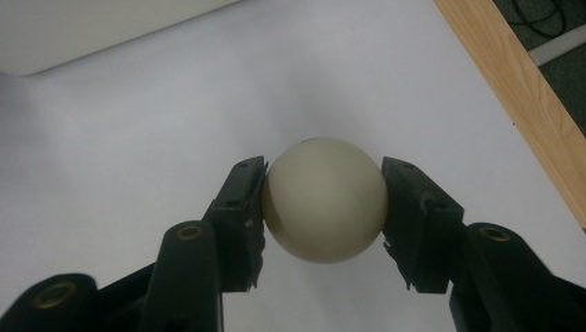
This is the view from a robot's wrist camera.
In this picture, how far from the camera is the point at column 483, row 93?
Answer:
0.293 m
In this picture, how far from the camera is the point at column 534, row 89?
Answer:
0.335 m
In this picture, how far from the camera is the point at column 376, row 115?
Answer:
0.265 m
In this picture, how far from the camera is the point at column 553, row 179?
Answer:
0.311 m
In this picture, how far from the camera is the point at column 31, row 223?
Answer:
0.199 m
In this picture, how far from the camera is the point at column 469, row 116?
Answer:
0.284 m
